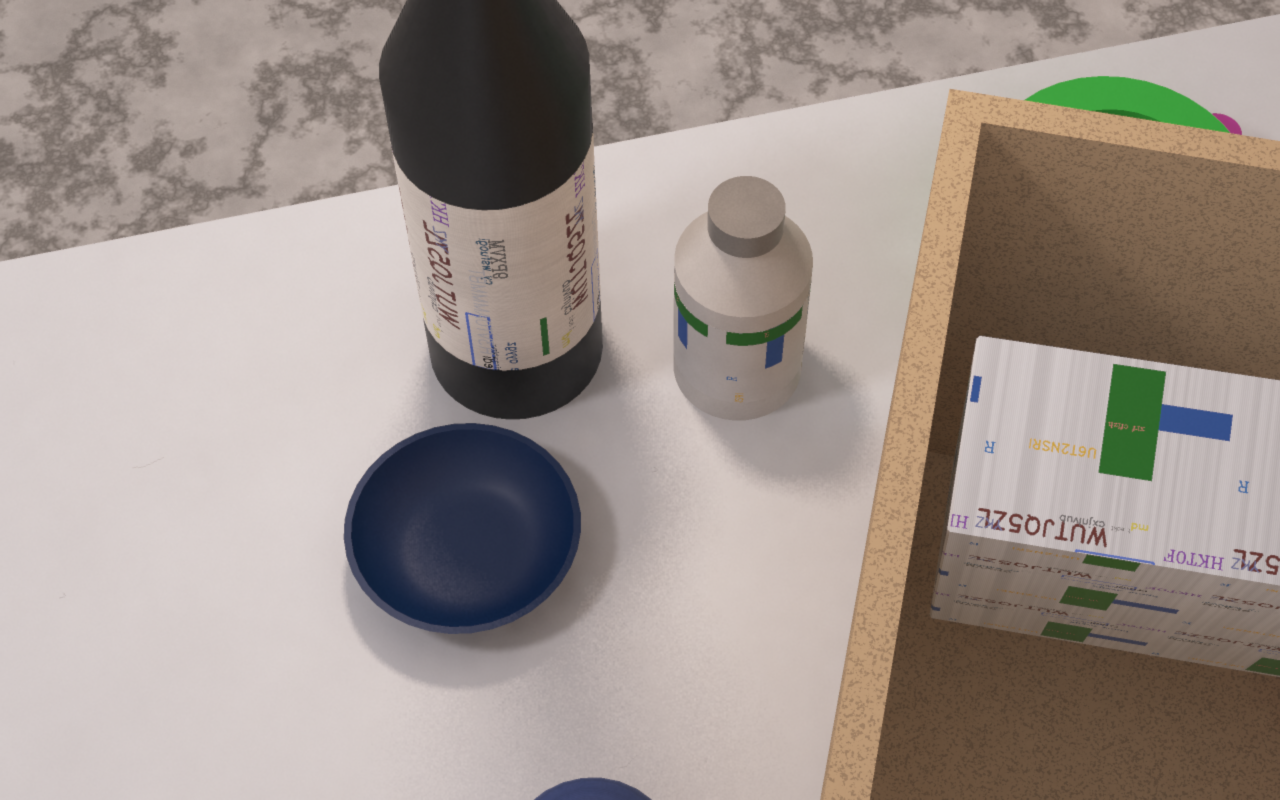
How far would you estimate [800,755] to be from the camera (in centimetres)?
78.9

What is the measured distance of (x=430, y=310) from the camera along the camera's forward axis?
0.824m

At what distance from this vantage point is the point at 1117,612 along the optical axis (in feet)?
2.229

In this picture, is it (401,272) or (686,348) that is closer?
(686,348)

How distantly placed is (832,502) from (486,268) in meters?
0.183

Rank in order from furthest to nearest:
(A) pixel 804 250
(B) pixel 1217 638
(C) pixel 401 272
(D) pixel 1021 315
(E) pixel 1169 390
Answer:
(C) pixel 401 272, (A) pixel 804 250, (D) pixel 1021 315, (B) pixel 1217 638, (E) pixel 1169 390

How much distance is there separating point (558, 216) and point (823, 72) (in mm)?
1409

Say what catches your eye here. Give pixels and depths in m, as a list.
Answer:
- bottle [741,302]: 0.797 m

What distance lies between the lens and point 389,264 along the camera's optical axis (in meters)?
0.912

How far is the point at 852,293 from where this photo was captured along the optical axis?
2.956 feet

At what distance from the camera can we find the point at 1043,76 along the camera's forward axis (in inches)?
37.97

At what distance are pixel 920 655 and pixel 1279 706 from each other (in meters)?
0.141

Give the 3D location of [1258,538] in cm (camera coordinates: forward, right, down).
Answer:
(59.3, 18.1, 4.0)

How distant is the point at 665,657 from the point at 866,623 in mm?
243

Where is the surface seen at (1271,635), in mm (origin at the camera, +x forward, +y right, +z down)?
(667, 208, 77)

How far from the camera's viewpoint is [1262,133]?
945mm

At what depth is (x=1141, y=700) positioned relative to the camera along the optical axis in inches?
31.36
